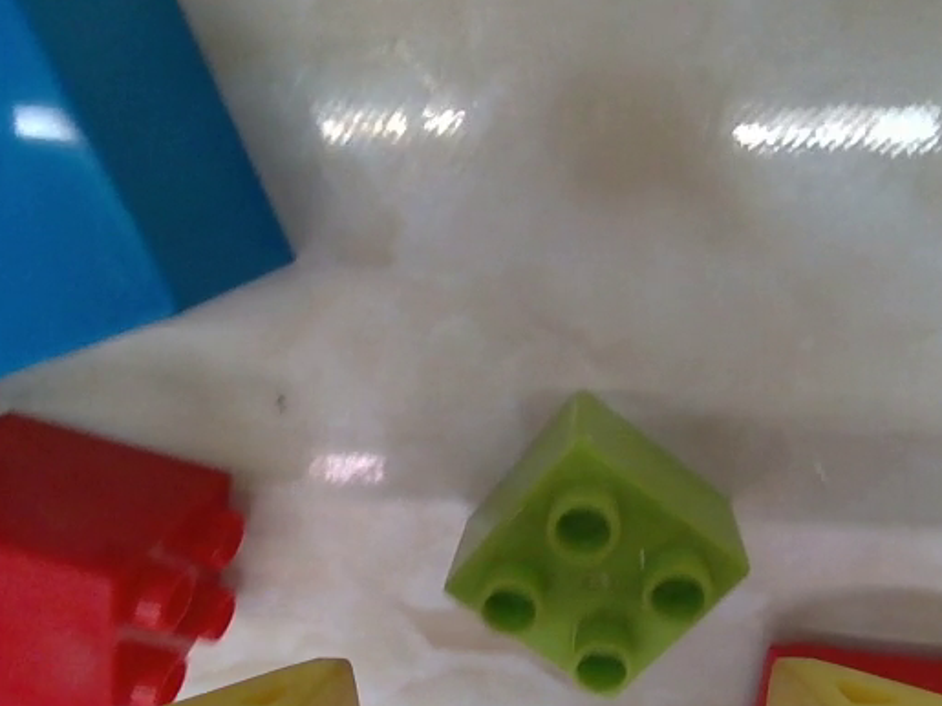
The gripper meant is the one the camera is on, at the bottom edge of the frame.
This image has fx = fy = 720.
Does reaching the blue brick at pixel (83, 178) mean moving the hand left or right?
The blue brick at pixel (83, 178)? left.

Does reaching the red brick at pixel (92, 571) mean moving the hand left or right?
The red brick at pixel (92, 571)? left.

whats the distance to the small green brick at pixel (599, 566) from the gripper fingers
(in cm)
1.8 cm away.

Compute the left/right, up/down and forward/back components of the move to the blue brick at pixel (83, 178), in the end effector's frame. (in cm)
Shift 4.8 cm left, 6.3 cm up and 0.6 cm forward.

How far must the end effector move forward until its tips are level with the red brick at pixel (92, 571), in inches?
Something like 0.3 in.

